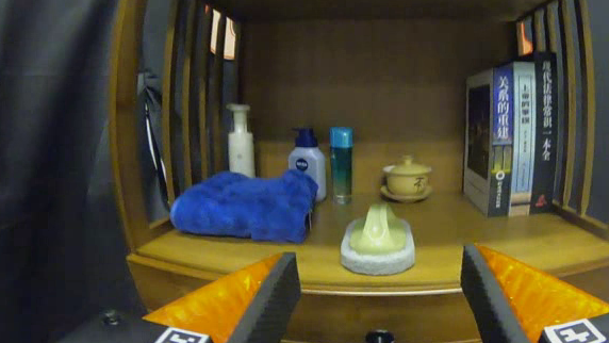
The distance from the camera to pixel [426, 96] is 23.5 inches.
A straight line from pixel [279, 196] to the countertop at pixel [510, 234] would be 12.0 inches long.
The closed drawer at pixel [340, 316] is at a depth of 12.7 inches.
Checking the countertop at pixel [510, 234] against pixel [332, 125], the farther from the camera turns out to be pixel [332, 125].
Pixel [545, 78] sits 14.5 inches from the camera.
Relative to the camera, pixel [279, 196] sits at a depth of 17.9 inches.
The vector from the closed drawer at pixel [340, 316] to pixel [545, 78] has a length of 17.1 inches.
